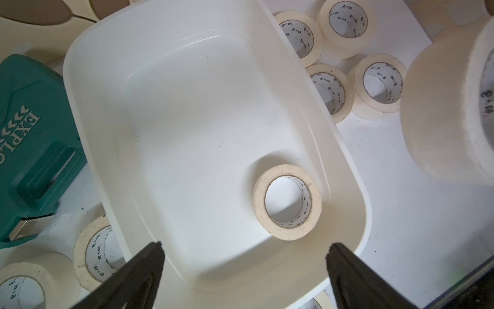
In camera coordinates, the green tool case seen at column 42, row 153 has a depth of 10.6 in.
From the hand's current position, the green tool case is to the left.
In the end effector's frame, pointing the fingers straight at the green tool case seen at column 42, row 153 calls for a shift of 12.5 in to the left and 1.3 in down.
